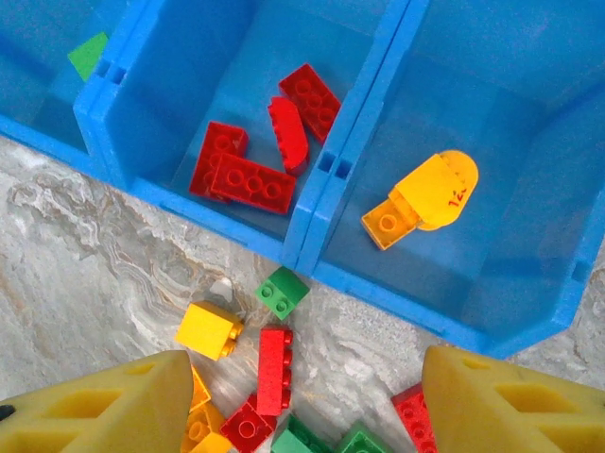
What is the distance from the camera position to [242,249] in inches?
12.77

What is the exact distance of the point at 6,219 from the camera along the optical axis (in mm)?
341

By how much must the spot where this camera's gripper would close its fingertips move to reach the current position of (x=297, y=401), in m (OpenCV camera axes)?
(-0.006, 0.111, 0.213)

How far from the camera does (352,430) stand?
292 millimetres

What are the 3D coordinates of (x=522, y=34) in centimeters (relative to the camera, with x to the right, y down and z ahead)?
(16.0, -14.1, 26.7)

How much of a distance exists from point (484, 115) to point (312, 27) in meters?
0.177

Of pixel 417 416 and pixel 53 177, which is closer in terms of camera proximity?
pixel 417 416

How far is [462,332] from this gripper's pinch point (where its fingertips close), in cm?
19.7

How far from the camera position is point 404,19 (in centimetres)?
22.4

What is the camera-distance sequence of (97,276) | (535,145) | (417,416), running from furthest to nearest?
(97,276) → (535,145) → (417,416)

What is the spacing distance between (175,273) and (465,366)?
0.948 ft

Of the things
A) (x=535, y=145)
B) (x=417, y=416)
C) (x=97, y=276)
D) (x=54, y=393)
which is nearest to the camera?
(x=54, y=393)

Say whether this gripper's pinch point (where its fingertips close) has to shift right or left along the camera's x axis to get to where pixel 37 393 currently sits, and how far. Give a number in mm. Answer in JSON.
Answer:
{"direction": "left", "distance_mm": 52}

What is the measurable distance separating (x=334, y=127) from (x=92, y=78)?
156 mm

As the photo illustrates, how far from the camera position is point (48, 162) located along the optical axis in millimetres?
346

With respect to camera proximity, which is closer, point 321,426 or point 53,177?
point 321,426

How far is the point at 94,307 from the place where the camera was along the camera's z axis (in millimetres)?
326

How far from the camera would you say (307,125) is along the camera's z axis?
1.038 feet

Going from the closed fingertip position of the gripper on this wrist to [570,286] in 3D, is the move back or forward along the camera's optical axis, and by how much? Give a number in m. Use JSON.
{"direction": "forward", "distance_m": 0.106}

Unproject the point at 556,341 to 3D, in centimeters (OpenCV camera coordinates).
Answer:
(20.8, 9.4, 30.0)

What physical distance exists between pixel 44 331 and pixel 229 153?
0.754 feet

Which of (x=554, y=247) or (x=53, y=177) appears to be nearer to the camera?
(x=554, y=247)

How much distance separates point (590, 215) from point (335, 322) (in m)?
0.193

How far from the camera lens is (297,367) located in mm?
310

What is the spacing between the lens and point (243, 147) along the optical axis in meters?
0.318

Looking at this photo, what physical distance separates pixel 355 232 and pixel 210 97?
18.1 cm

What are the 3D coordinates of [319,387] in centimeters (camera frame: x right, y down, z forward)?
(1.3, 13.4, 30.7)
